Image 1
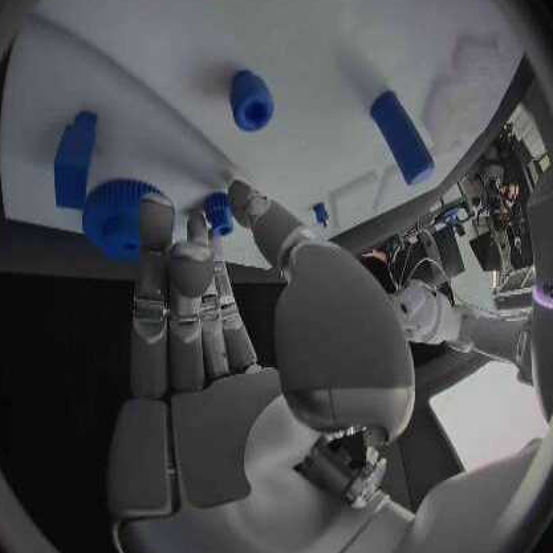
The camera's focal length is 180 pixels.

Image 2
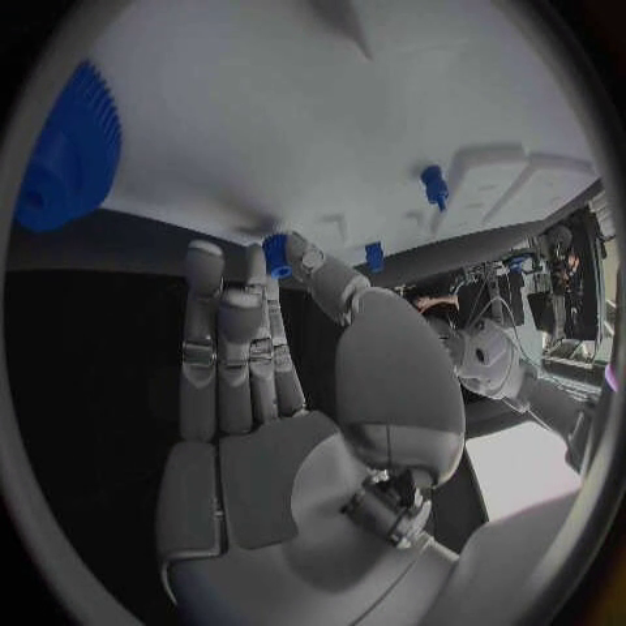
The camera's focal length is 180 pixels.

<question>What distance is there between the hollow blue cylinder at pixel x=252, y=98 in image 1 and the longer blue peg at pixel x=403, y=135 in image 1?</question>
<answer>6.7 cm</answer>
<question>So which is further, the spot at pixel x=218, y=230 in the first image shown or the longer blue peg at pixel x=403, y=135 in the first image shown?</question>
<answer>the spot at pixel x=218, y=230 in the first image shown</answer>
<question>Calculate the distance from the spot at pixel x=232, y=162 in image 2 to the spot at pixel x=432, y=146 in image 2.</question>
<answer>9.5 cm</answer>
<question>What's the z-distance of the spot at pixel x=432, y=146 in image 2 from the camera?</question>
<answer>6.0 cm</answer>
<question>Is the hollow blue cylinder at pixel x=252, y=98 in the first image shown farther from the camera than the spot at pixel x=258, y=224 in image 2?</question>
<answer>no</answer>
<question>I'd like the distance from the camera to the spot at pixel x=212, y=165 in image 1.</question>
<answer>9.0 cm</answer>
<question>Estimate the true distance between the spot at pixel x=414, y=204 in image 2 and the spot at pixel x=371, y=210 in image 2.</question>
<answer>3.6 cm</answer>
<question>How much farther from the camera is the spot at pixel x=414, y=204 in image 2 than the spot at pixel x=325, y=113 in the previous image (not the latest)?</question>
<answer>3.7 cm</answer>
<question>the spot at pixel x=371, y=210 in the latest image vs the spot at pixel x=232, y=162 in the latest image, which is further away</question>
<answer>the spot at pixel x=371, y=210 in the latest image</answer>
